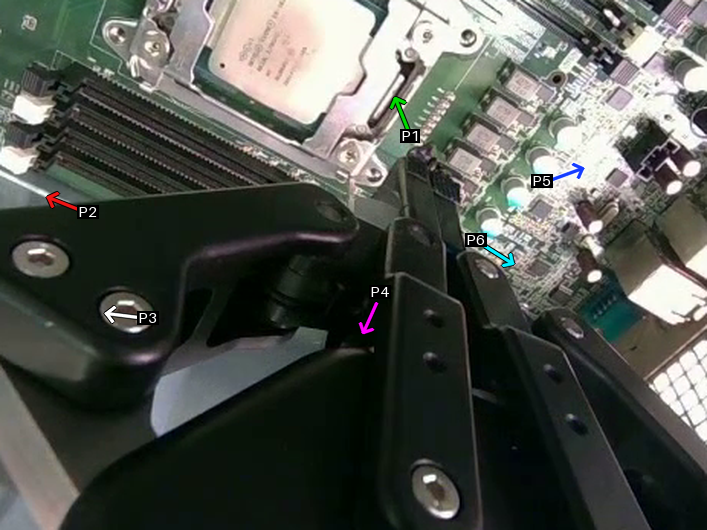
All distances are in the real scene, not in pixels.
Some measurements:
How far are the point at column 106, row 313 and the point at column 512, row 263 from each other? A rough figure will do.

7 inches

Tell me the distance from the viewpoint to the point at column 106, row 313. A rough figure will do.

3 inches

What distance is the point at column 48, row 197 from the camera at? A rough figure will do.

8 inches

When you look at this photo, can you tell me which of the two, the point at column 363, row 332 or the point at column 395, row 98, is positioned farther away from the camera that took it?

The point at column 395, row 98

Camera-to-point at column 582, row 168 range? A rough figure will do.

8 inches

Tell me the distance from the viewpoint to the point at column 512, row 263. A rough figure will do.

9 inches

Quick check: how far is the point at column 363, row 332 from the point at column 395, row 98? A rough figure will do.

4 inches

